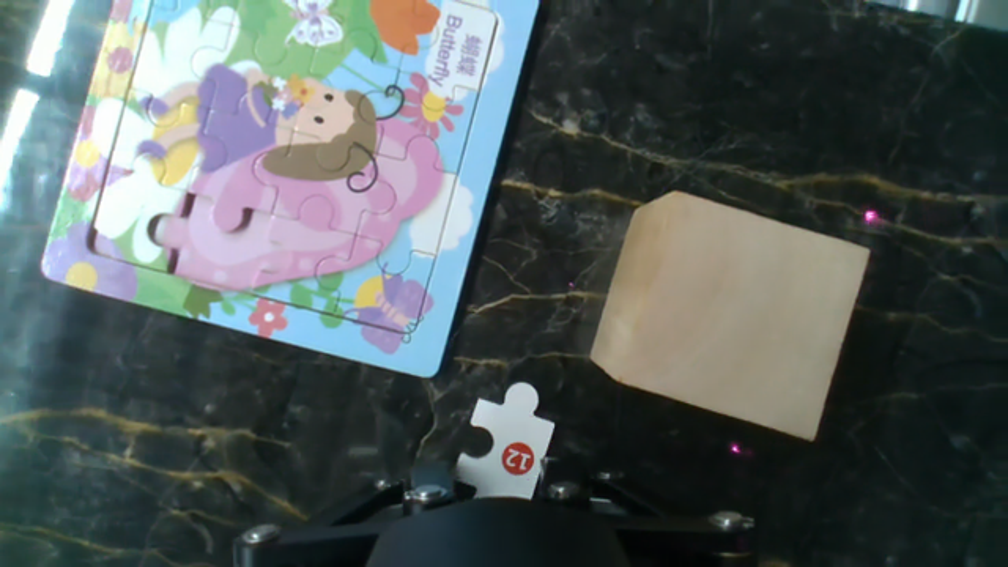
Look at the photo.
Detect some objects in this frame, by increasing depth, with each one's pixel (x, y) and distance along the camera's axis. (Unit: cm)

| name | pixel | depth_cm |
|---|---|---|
| wooden block | [726, 311] | 20.5 |
| butterfly jigsaw puzzle | [307, 174] | 25.9 |

